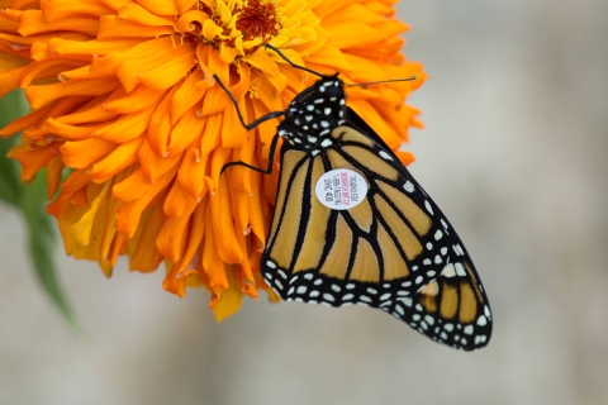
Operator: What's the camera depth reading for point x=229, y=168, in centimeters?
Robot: 16.5
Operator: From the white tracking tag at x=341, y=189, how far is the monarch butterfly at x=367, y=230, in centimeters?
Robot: 1.0
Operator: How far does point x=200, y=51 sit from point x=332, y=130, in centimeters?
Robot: 2.5
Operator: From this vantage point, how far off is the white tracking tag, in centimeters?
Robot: 17.6
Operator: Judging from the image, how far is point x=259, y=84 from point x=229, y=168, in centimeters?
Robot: 1.5
